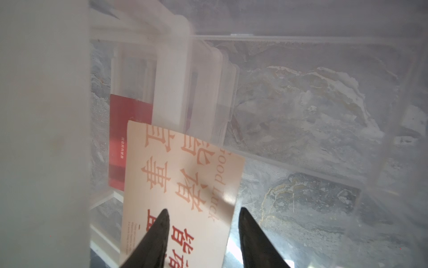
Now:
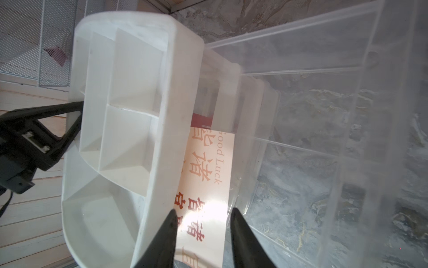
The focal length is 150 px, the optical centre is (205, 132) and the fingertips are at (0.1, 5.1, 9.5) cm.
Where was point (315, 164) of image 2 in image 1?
[273, 150]
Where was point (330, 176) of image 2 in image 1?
[287, 161]
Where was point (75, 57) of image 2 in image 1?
out of view
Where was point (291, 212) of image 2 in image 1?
[251, 200]
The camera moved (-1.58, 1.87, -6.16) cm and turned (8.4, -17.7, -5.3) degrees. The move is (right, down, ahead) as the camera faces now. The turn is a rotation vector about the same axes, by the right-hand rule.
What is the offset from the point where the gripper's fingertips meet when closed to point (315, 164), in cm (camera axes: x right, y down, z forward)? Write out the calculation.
In image 1: (273, 150)
Lens distortion: small
Without the rotation = (273, 150) rotated by (-8.4, 17.7, 5.3) degrees = (341, 191)
Disparity in y = 191 - 164 = 27 px
Pixels from centre = 191 - 132 = 59 px
Depth = (focal length × move down - pixels from centre × move ahead) / disparity = (150 × 1.87 - 59 × (-6.16)) / 27 = (280.5 - (-363.44)) / 27 = 643.94 / 27 = 23.8 cm
Right of the camera ≈ 17.5 cm
Down from the camera ≈ 4.8 cm
From the fingertips = (right, down, depth) - fingertips = (17.5, 4.8, 23.8) - (0.1, 5.1, 9.5) = (17.4, -0.3, 14.3) cm
Would closing now pinch that exact spot? no
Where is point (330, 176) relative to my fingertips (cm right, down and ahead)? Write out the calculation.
In image 1: (287, 161)
Lens distortion: small
Without the rotation = (287, 161) rotated by (-8.4, 17.7, 5.3) degrees = (364, 209)
Disparity in x = 364 - 330 = 34 px
Pixels from centre = 364 - 205 = 159 px
Depth = (focal length × move right - pixels from centre × move ahead) / disparity = (150 × (-1.58) - 159 × (-6.16)) / 34 = (-237 - (-979.44)) / 34 = 742.44 / 34 = 21.8 cm
Right of the camera ≈ 18.2 cm
Down from the camera ≈ 6.0 cm
From the fingertips = (right, down, depth) - fingertips = (18.2, 6.0, 21.8) - (0.1, 5.1, 9.5) = (18.1, 0.9, 12.3) cm
Would closing now pinch that exact spot? no
